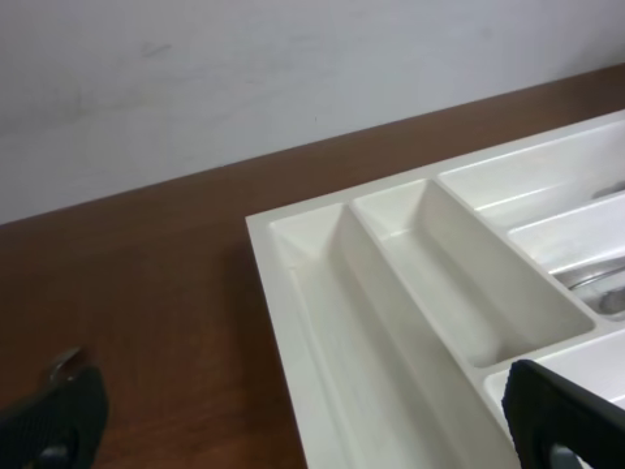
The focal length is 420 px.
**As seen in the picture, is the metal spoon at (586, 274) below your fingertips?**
No.

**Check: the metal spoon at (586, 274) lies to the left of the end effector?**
No.

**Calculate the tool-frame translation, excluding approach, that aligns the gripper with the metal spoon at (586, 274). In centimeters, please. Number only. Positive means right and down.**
21, 9

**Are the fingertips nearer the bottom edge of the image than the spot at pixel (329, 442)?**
No.

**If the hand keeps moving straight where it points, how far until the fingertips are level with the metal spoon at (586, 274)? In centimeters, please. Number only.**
20

